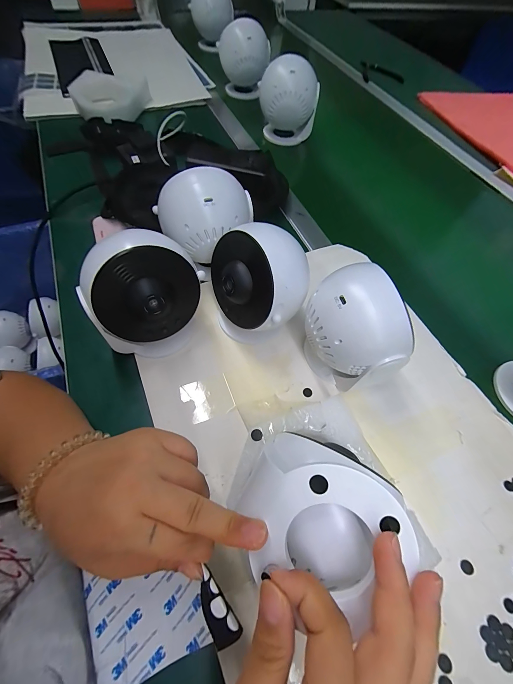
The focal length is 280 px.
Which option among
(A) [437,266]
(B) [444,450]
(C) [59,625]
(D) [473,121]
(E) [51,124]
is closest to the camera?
(C) [59,625]

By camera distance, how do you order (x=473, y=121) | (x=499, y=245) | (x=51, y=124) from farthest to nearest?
(x=499, y=245) > (x=473, y=121) > (x=51, y=124)

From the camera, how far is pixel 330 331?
25.2 cm

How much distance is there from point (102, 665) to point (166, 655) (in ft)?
0.16

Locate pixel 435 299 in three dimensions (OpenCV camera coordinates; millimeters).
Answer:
(688, -162, 1094)

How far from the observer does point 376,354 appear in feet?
0.80

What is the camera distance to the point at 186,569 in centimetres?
16.6

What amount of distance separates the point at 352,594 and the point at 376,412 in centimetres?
18.4

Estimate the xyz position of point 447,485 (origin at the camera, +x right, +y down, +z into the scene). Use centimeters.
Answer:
(18.7, 14.0, 27.9)

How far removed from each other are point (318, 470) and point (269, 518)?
3.8 centimetres

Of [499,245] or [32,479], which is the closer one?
[32,479]

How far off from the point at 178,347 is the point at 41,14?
119.8 centimetres

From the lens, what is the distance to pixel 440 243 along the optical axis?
3.228 feet

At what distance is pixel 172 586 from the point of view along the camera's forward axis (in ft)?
0.66

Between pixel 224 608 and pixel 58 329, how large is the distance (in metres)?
0.82

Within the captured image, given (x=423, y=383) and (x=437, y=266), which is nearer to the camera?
(x=423, y=383)

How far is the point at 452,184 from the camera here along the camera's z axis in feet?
2.73

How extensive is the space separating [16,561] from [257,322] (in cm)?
25.4

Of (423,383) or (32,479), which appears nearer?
(32,479)

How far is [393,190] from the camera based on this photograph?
83.6cm

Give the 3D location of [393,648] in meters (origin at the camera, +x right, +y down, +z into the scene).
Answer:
(0.058, 0.130, 0.121)

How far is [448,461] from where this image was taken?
290 millimetres

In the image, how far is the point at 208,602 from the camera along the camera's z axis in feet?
0.53
